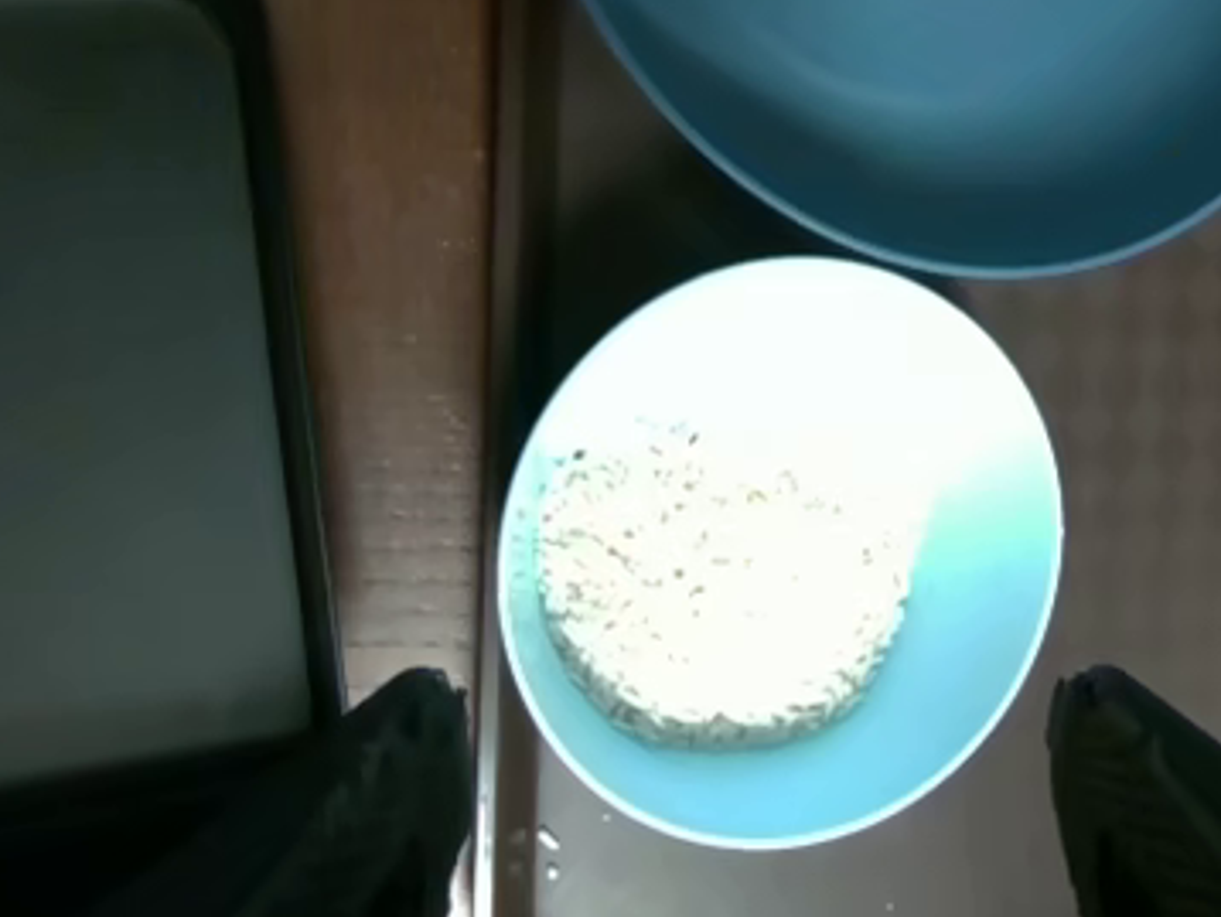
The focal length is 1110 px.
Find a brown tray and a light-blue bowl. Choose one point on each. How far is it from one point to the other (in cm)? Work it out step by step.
Brown tray: pixel (1209, 322), depth ~ 30.7 cm
Light-blue bowl: pixel (799, 349), depth ~ 25.6 cm
Difference in the image plane ~ 11.6 cm
Depth difference = 30.7 - 25.6 = 5.1 cm
Straight-line distance = sqrt(difference in the image plane**2 + depth difference**2) = sqrt(11.6**2 + 5.1**2) = 12.7 cm
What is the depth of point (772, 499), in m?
0.257
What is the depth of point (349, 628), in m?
0.242
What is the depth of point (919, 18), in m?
0.273
